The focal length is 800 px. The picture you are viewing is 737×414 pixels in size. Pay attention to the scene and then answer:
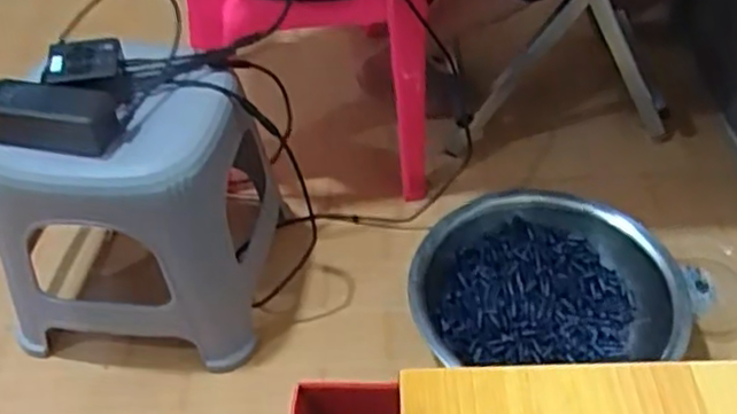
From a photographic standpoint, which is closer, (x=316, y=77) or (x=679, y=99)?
(x=679, y=99)

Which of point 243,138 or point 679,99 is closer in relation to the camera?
point 243,138

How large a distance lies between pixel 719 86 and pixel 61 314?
107.2 cm

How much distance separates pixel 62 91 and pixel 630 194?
0.865 meters

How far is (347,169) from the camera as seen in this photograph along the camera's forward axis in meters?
1.310

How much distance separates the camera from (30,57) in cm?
167.1

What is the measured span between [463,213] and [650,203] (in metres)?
0.395

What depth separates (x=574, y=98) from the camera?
1.375 meters

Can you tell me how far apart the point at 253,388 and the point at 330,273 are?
198 millimetres

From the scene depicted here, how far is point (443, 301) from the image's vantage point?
1134 mm

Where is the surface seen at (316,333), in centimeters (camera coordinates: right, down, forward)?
(-6.9, 16.8, 107.7)

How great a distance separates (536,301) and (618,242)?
14.2 cm

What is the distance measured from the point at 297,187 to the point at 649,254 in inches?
21.22

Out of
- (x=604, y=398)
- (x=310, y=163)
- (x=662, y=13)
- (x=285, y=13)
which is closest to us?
(x=604, y=398)

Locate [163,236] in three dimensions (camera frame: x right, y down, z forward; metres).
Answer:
(-0.226, 0.033, 0.900)

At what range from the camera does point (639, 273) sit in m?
1.080

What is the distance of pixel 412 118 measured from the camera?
1.289 m

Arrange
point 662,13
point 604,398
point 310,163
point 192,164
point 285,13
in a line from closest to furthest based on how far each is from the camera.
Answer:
point 604,398 < point 192,164 < point 285,13 < point 310,163 < point 662,13

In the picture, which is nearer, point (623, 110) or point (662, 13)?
point (623, 110)

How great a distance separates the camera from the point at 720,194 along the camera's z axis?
123.2 cm

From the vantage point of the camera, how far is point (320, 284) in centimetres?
112.1

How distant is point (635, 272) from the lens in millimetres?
1083

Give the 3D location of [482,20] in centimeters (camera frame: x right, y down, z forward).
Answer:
(17.4, -28.5, 121.6)
